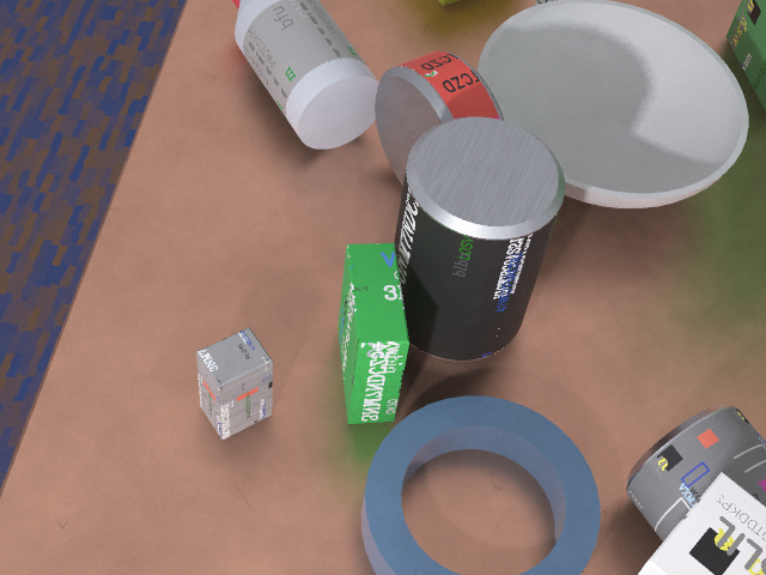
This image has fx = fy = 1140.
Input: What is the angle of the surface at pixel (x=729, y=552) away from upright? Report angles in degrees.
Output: ~90°
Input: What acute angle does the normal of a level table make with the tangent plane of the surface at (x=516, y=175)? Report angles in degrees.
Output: ~90°
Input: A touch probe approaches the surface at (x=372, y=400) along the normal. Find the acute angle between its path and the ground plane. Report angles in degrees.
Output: ~0°
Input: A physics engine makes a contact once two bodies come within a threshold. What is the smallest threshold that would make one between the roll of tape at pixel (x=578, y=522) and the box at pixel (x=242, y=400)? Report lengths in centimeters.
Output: ~5.7 centimetres
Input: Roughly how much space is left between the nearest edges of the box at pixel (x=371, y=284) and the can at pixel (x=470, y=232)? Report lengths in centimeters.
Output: ~0.5 centimetres
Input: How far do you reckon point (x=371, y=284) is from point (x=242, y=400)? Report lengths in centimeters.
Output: ~8.0 centimetres
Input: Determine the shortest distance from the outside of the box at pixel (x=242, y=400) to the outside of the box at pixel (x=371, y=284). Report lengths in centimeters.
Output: ~3.6 centimetres
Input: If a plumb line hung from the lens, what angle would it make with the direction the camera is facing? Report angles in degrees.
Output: ~36°
